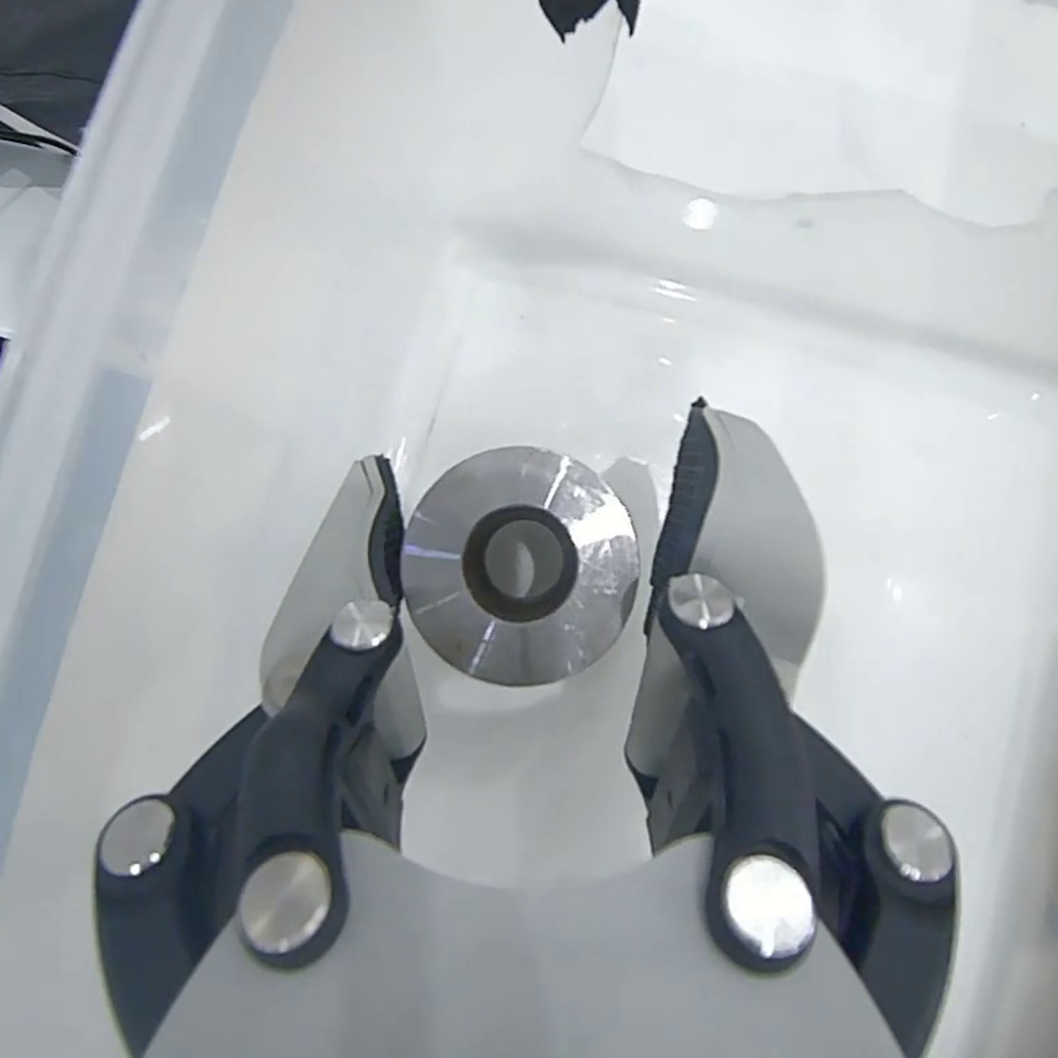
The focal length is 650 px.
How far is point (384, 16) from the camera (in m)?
0.095
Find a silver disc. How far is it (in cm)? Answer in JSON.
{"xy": [520, 547], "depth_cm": 10.2}
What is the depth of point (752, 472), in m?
0.103
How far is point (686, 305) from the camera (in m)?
0.161
